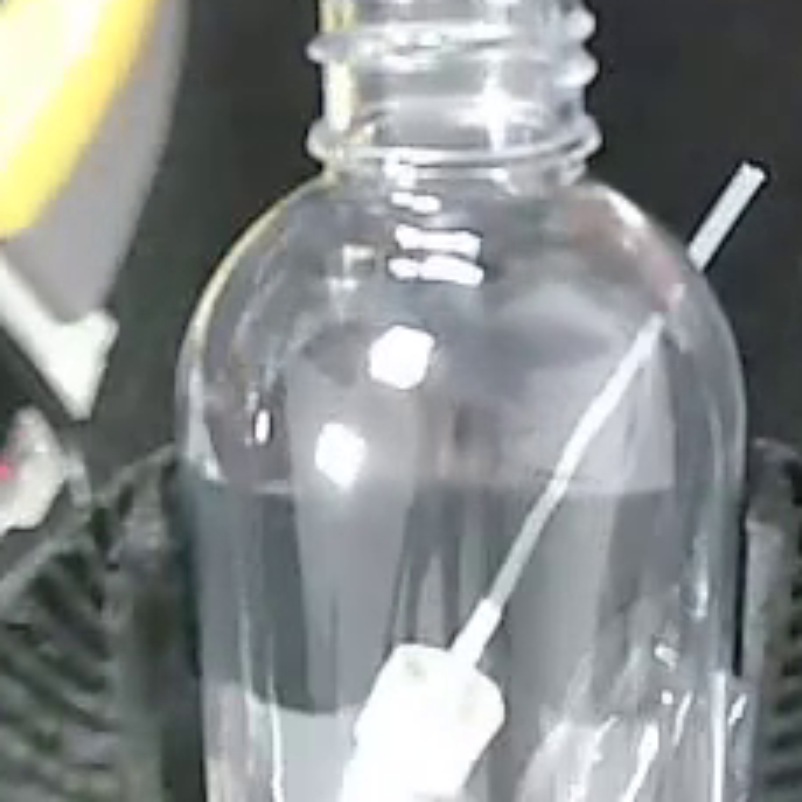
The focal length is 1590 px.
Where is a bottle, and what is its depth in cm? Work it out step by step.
Position in the image: (460, 390)
Edges: (194, 553), (737, 553)
Apparent size = 737 - 194 = 543 px
True size ≈ 4.2 cm
Depth = focal length × true size / apparent size = 1590 × 4.2 / 543 = 12.3 cm
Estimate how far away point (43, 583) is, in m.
0.113
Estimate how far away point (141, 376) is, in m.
0.300
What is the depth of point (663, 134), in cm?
27.5
